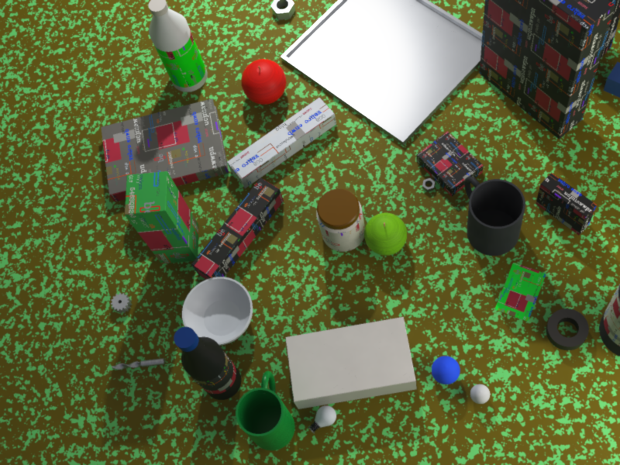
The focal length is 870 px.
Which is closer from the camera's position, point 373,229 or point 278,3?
point 373,229

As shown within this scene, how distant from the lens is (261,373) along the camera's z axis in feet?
4.499

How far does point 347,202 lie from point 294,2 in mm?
505

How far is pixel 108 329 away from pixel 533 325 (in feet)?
2.251

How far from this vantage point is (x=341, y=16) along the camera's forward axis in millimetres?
1635

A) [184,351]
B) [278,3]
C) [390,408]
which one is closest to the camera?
[184,351]

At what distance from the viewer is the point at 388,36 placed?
5.257 feet

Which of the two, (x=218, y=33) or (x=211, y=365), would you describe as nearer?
(x=211, y=365)

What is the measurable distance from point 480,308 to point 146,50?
0.807 metres

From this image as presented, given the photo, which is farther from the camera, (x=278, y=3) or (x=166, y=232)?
(x=278, y=3)

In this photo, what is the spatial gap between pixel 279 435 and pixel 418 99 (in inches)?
25.38

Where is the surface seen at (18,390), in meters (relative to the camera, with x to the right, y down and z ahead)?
(-0.475, 0.257, 1.413)

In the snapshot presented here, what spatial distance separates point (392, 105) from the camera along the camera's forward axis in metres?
1.539

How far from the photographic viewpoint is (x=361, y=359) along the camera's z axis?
1308 mm

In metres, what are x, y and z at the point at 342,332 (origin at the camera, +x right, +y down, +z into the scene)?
(0.049, 0.154, 1.329)

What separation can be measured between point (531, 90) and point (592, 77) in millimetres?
107

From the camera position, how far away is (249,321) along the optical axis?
4.485 feet

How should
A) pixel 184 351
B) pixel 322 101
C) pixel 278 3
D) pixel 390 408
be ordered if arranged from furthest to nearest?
pixel 278 3 → pixel 322 101 → pixel 390 408 → pixel 184 351

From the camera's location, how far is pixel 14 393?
141.2cm

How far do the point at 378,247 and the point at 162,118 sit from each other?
47.6 centimetres

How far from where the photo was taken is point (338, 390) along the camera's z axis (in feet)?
4.243

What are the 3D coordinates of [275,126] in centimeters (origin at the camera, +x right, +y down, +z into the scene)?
(-6.2, -19.0, 155.7)

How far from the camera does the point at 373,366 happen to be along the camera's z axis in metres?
1.301
